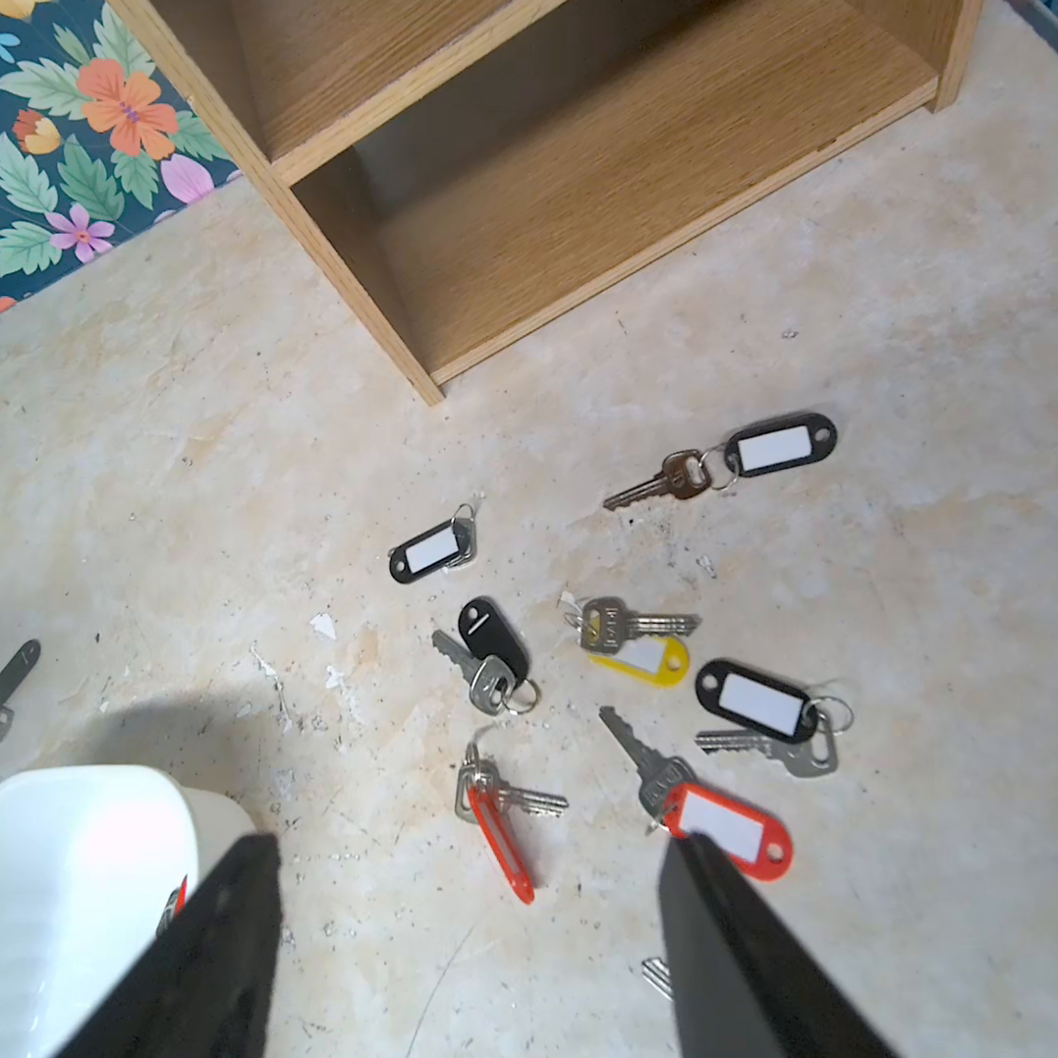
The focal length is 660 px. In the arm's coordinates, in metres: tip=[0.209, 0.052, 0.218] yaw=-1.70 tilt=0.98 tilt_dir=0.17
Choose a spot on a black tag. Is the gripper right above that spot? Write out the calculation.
Black tag: at (490, 638)
Going straight down, the gripper lands at: (661, 853)
Gap right in the image ~ -0.071 m
Gap up in the image ~ 0.089 m
Image right, in the arm's axes = (cos(yaw), sin(yaw)) = (cos(-1.70), sin(-1.70)) = (-0.129, -0.992)
Image up, in the arm's axes = (-sin(yaw), cos(yaw)) = (0.992, -0.129)
Move = gap right * image right + gap up * image up = -0.071 * (-0.129, -0.992) + 0.089 * (0.992, -0.129) = (0.097, 0.059) m
New position = tip + move = (0.209, 0.052) + (0.097, 0.059) = (0.306, 0.111) m
Length of the move = sqrt(0.097**2 + 0.059**2) = 0.114 m
Lined up (within 0.02 m)? 0.114 >= 0.02, so no
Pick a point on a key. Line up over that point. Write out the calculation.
Key: at (687, 477)
Going straight down, the gripper lands at: (661, 853)
Gap right in the image ~ 0.031 m
Gap up in the image ~ 0.154 m
Image right, in the arm's axes = (cos(yaw), sin(yaw)) = (cos(-1.70), sin(-1.70)) = (-0.129, -0.992)
Image up, in the arm's axes = (-sin(yaw), cos(yaw)) = (0.992, -0.129)
Move = gap right * image right + gap up * image up = 0.031 * (-0.129, -0.992) + 0.154 * (0.992, -0.129) = (0.149, -0.051) m
New position = tip + move = (0.209, 0.052) + (0.149, -0.051) = (0.358, 0.001) m
Length of the move = sqrt(0.149**2 + (-0.051)**2) = 0.157 m
Lined up before the move (within 0.02 m)? 0.157 >= 0.02, so no
